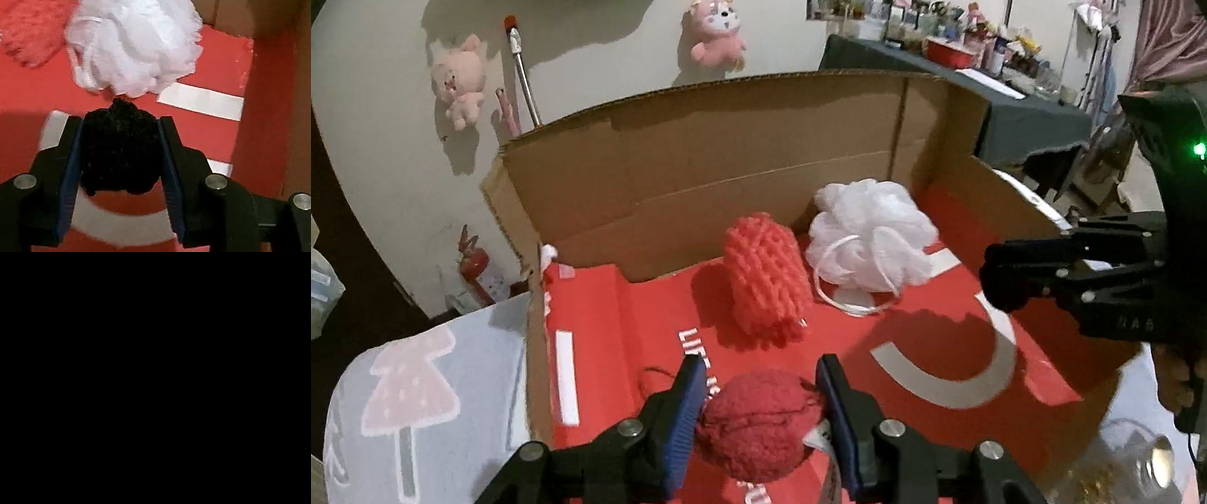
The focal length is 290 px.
[request] Given the surface at x=190, y=27 and the black fuzzy ball at x=120, y=147, return the one farther from the camera. Reply in plain English.
[reply] For the surface at x=190, y=27 versus the black fuzzy ball at x=120, y=147, the deeper object is the surface at x=190, y=27.
[request] Looking at this photo, would you say the red printed floor at x=216, y=57 is nearer to the camera than the surface at x=95, y=80?
[reply] No
[request] camera to the surface at x=6, y=152 distance pls
Reply in plain English.
[reply] From where the picture was taken, the surface at x=6, y=152 is about 0.201 metres away.
[request] How far is it from the surface at x=183, y=117 over to the black fuzzy ball at x=120, y=147? Reply in plain English.
[reply] From the surface at x=183, y=117 to the black fuzzy ball at x=120, y=147 it is 0.117 metres.
